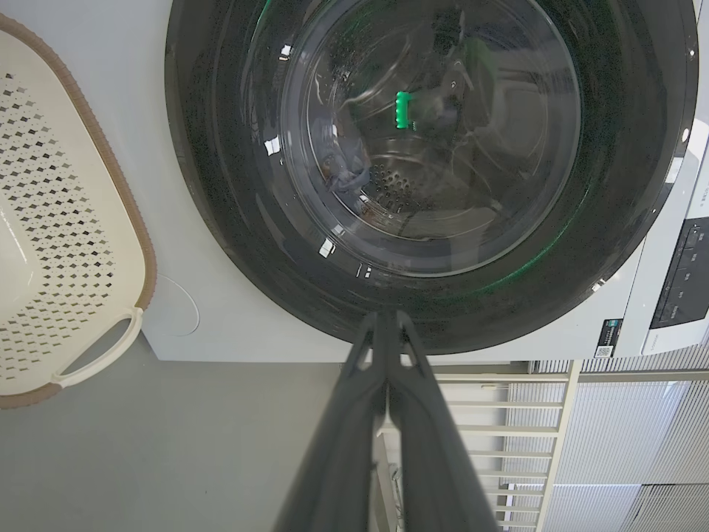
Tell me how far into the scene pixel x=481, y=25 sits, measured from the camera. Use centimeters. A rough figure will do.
29cm

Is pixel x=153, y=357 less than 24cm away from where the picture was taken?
no

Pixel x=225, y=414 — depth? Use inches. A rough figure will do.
30in

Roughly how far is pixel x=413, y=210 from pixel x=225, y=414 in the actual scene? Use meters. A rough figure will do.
0.61m

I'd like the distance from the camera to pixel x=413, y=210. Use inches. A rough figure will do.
16in

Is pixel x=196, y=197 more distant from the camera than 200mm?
yes

